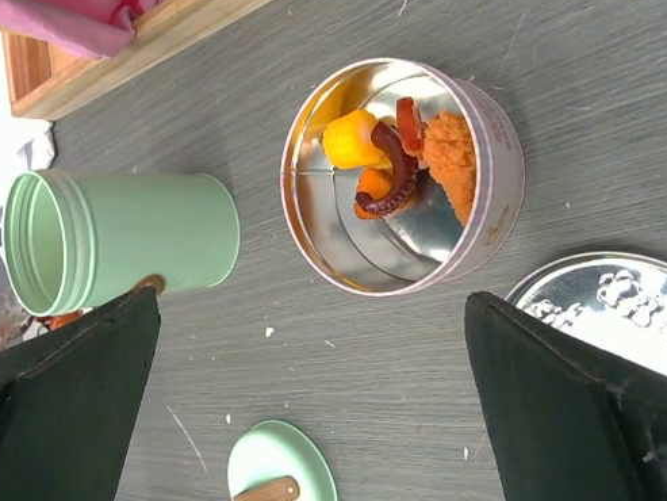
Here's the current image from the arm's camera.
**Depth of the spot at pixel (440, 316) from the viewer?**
356 mm

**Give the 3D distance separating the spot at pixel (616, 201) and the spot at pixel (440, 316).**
127 mm

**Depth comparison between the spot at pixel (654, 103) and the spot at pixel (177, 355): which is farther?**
The spot at pixel (177, 355)

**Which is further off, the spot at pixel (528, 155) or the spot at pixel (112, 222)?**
The spot at pixel (112, 222)

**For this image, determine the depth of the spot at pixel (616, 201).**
286 mm

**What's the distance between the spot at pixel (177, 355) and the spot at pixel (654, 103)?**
455 mm

